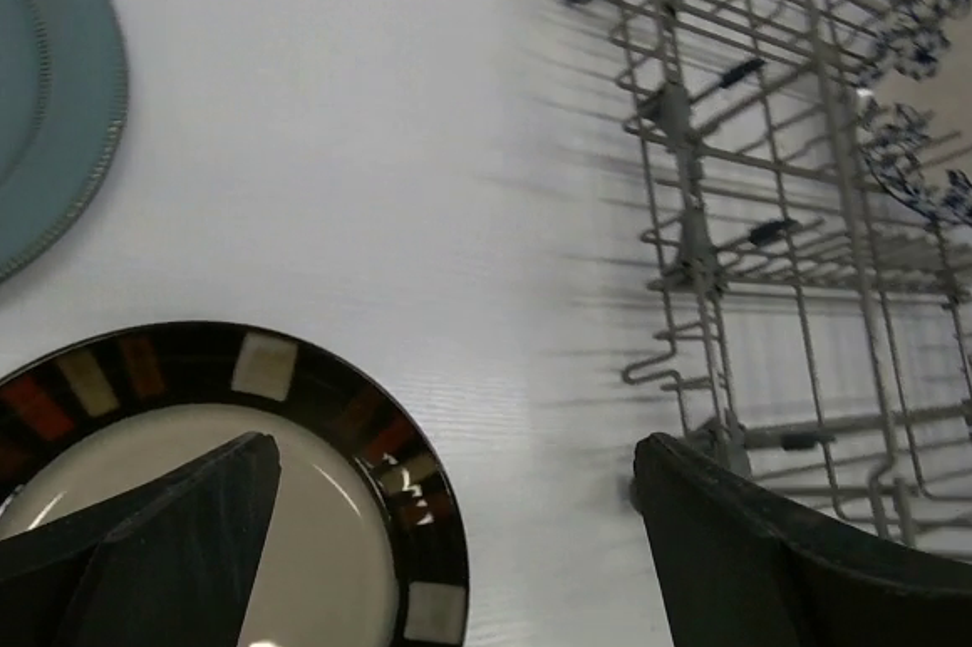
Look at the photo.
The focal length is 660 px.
If the wrist turned the camera toward the teal plate @ [34, 94], would it be turning left or right?
left
Would lifting the dark-rimmed plate @ [113, 381] straight up in the picture leave it on the left side of the image?
yes
